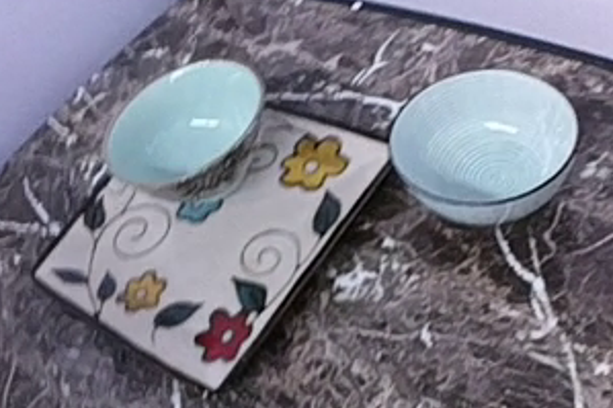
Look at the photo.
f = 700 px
straight-line distance the floral square plate seen at 191,279 to the pale teal bowl seen at 484,142: 209 mm.
the pale teal bowl seen at 484,142 depth (from camera): 433 mm.
the pale teal bowl seen at 484,142 aperture needed: 108 mm.
